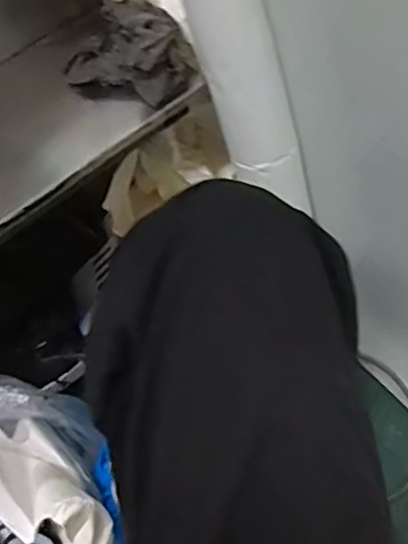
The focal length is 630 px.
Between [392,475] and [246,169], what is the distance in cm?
36.3

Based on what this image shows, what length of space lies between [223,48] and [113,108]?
11.8 cm

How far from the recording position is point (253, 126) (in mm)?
612

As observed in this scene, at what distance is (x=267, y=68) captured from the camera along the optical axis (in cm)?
57.4

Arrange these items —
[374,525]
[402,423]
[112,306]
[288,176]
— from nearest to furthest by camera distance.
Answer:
[374,525], [112,306], [288,176], [402,423]

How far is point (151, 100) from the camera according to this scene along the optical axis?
0.559m

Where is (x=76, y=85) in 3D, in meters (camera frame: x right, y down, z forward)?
(-0.122, -0.179, 0.588)

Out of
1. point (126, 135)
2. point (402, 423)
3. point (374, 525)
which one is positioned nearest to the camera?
point (374, 525)

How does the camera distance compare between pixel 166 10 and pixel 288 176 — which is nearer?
pixel 166 10

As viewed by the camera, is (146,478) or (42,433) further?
(42,433)

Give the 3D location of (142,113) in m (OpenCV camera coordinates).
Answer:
(-0.057, -0.147, 0.568)

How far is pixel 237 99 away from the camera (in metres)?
0.588

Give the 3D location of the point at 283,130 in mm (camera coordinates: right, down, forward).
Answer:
(79, -142, 622)

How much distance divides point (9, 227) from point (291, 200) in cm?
28.7

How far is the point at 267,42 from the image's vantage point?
55.5 cm

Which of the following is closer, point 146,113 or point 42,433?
point 146,113

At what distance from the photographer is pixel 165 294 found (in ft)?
1.217

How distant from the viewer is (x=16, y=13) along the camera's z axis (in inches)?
23.34

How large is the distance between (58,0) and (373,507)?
1.789 feet

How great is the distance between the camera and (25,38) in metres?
0.632

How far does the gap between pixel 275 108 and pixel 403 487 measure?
422 millimetres

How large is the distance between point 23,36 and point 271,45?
25.9 cm

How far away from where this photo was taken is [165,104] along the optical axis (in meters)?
0.564
